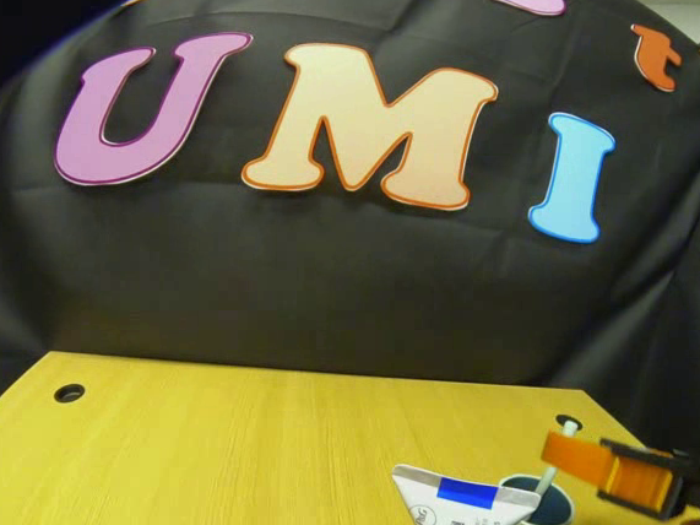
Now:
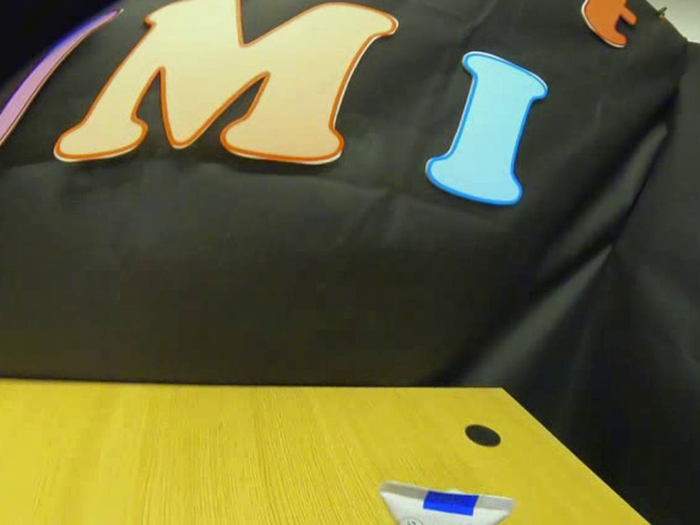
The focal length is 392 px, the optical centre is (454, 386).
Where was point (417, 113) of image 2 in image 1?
[519, 168]
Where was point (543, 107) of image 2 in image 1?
[613, 157]
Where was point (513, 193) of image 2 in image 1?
[592, 233]
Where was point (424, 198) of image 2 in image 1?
[528, 238]
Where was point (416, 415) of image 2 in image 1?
[517, 407]
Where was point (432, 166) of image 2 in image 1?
[533, 212]
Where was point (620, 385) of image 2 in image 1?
[680, 387]
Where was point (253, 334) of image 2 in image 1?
[399, 337]
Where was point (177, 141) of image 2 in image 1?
[348, 185]
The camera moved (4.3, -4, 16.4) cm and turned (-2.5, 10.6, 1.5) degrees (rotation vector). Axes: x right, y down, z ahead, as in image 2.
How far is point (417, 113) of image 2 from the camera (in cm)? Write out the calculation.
Match in image 1: (519, 168)
Lens distortion: too large to triangulate
Estimated depth ~ 38.4 cm
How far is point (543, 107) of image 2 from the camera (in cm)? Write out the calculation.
Match in image 1: (613, 157)
Lens distortion: too large to triangulate
Estimated depth ~ 43.1 cm
